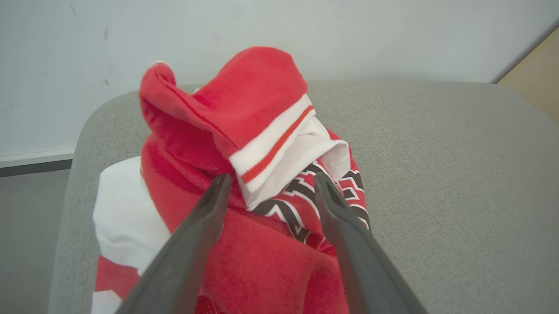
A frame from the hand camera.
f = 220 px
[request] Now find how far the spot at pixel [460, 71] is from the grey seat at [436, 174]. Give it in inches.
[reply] 19.5 in
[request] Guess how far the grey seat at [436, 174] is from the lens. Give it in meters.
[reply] 0.215 m
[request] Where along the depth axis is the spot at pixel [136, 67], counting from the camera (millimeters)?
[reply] 383 mm
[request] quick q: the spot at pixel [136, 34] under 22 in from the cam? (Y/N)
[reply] Y
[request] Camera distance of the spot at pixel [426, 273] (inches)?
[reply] 6.4 in
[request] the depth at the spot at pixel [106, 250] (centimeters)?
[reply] 10.4 cm
